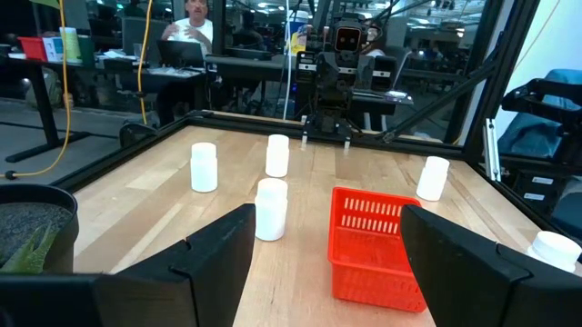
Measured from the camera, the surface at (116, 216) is 38.3 centimetres away.
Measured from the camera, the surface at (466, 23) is 239.4 centimetres away.
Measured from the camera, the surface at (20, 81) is 329.3 centimetres away.
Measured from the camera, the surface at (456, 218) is 47.9 centimetres away.
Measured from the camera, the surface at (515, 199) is 55.8 centimetres away.
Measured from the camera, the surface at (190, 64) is 258.0 centimetres away.
